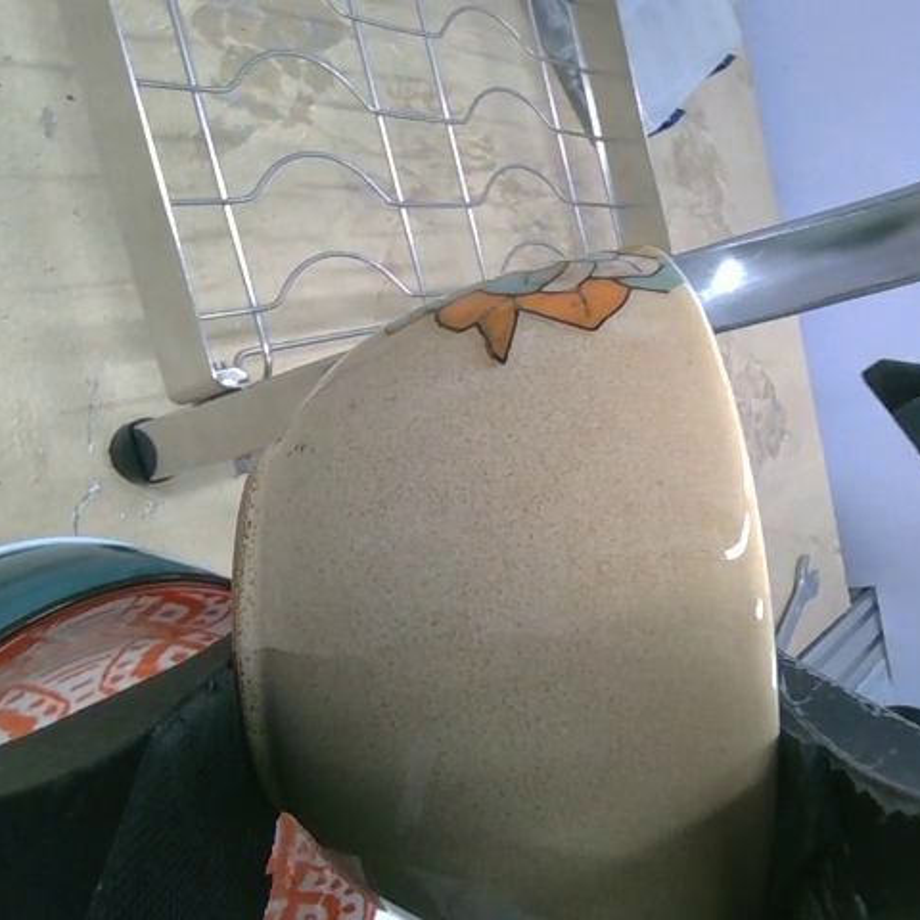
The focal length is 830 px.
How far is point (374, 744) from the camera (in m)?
0.092
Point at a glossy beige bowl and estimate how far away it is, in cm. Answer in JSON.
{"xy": [506, 633], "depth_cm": 8.9}
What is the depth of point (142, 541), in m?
0.289
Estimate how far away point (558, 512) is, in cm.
9.0
